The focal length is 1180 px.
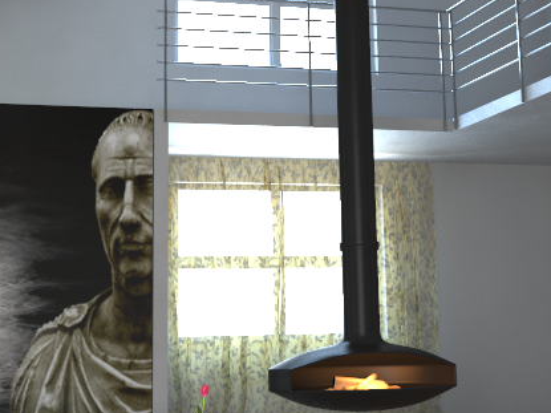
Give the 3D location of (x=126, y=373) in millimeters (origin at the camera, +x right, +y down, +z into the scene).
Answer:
(-1102, 1232, 8943)

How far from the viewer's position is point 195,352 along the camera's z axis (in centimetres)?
1539

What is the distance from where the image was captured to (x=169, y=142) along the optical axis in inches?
400

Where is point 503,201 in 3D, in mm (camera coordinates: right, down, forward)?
(2292, -55, 11810)

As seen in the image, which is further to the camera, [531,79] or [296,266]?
[296,266]

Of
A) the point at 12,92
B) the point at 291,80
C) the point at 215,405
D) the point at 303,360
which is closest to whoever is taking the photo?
the point at 303,360

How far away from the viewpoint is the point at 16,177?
8.87m

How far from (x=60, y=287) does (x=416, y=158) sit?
400 cm

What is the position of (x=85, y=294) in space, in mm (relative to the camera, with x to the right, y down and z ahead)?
(-1413, 645, 8921)

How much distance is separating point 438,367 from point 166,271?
2.47 meters

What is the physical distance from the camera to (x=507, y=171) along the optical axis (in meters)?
11.9

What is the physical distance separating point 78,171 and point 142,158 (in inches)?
19.6

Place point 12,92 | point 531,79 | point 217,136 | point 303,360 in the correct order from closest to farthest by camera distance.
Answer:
1. point 303,360
2. point 217,136
3. point 12,92
4. point 531,79

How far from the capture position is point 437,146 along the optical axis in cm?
1065

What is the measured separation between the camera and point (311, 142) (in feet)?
33.8

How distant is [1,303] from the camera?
8.75 metres

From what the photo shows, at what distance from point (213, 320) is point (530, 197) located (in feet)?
17.2

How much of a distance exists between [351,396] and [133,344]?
2.57m

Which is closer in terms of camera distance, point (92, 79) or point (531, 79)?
point (92, 79)

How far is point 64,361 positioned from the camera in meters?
8.83

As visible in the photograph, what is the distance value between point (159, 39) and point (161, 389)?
3574 millimetres

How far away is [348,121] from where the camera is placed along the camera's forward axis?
24.1 feet

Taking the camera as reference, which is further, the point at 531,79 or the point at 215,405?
the point at 215,405
